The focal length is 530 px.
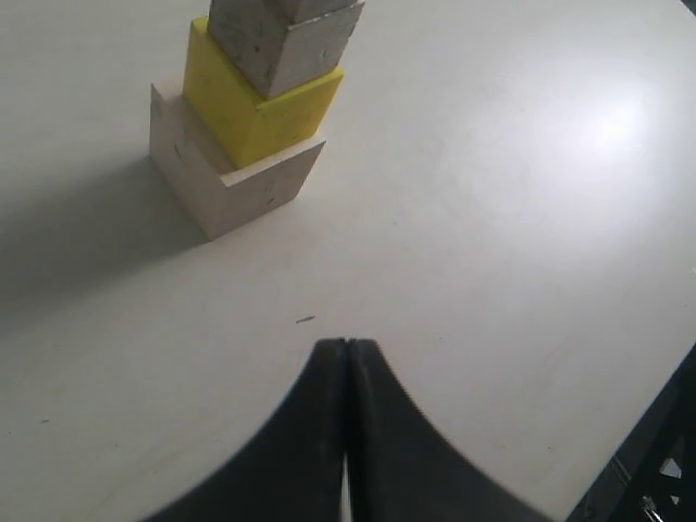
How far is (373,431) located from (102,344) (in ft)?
0.956

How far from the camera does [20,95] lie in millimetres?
378

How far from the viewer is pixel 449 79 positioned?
0.535 m

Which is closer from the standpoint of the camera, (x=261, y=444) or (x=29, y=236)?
(x=261, y=444)

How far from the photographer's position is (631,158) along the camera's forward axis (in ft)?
1.893

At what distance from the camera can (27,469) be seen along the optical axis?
0.288 metres

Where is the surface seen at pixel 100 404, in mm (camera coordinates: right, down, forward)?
(-142, 97, 312)

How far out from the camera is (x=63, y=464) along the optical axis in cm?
29.4

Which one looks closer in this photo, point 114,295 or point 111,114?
point 114,295

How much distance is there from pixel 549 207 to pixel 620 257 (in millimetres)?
82

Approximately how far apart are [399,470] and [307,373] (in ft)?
0.104

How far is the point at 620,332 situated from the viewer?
46.8 centimetres

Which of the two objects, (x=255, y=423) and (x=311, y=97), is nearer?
(x=311, y=97)

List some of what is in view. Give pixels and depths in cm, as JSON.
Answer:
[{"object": "large cube", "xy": [234, 175], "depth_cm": 31.6}]

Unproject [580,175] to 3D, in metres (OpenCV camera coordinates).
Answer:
(0.233, -0.061, 0.538)

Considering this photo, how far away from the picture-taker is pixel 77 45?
1.347ft

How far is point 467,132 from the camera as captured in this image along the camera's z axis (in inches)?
20.12

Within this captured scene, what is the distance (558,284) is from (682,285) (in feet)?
0.486
